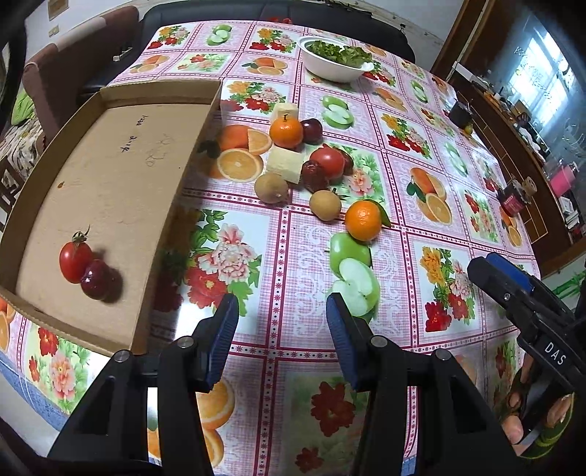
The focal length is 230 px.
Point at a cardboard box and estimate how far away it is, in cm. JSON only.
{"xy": [110, 172], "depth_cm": 18.0}
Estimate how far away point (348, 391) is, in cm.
13.5
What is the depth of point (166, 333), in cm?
13.7
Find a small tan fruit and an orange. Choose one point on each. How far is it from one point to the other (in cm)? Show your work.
Small tan fruit: at (324, 202), depth ~ 18.6 cm
Orange: at (363, 222), depth ~ 17.6 cm
Difference in the image plane ~ 3.5 cm
Depth difference = 18.6 - 17.6 = 1.0 cm
Distance = sqrt(difference in the image plane**2 + depth difference**2) = sqrt(3.5**2 + 1.0**2) = 3.6 cm
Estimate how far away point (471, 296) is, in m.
0.188
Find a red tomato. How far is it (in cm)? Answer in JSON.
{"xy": [328, 157], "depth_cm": 20.1}
